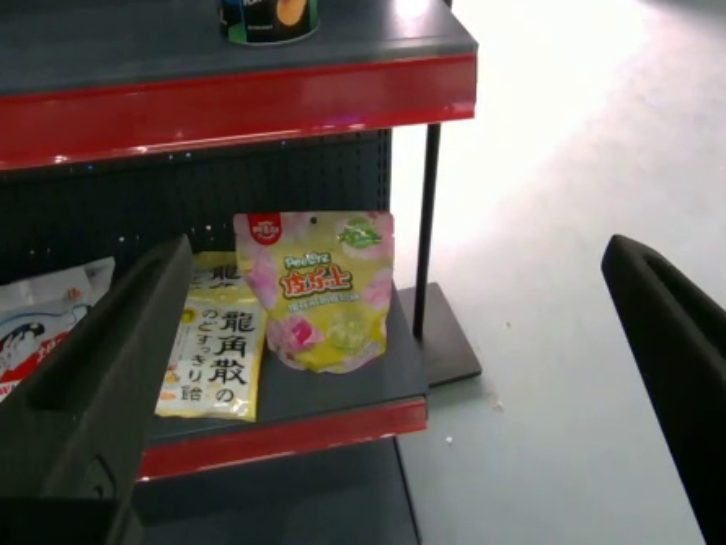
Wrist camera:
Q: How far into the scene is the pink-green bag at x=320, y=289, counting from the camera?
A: roughly 0.596 m
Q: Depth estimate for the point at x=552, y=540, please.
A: roughly 1.025 m
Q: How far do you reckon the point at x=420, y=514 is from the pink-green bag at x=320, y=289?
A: roughly 0.662 m
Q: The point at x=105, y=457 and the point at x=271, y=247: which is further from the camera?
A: the point at x=271, y=247
